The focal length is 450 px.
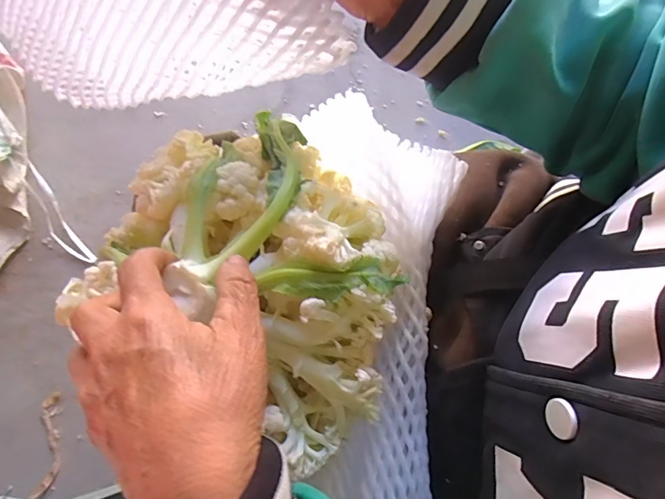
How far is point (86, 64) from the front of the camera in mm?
365

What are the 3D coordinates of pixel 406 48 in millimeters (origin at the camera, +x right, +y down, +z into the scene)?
(44, -119, 270)

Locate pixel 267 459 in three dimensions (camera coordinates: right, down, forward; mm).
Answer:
(-26, 83, 180)

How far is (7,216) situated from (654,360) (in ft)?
3.166

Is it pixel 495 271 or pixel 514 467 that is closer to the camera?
pixel 514 467

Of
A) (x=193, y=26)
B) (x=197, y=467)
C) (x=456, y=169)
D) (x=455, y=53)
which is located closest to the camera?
(x=197, y=467)

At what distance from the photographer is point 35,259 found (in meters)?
0.823

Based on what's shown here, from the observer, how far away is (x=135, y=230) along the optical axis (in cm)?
32.9

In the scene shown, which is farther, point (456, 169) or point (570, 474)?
point (456, 169)

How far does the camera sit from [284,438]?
255 mm

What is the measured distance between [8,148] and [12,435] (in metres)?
0.490

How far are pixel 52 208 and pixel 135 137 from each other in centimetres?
19.8

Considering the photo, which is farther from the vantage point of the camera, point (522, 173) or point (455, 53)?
point (522, 173)

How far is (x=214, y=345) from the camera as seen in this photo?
19.5cm

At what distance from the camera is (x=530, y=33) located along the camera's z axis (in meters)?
0.243

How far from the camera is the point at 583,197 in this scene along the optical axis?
33.7 cm

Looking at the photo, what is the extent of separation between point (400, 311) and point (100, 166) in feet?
2.454

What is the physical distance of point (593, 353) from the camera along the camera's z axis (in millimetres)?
197

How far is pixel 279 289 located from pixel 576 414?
147 mm

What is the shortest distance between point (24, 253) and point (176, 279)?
74.0cm

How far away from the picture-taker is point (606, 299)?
0.651 feet

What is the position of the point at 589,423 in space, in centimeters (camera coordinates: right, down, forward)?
(10.3, 7.0, 18.2)

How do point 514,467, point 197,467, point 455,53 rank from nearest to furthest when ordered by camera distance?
point 197,467, point 514,467, point 455,53
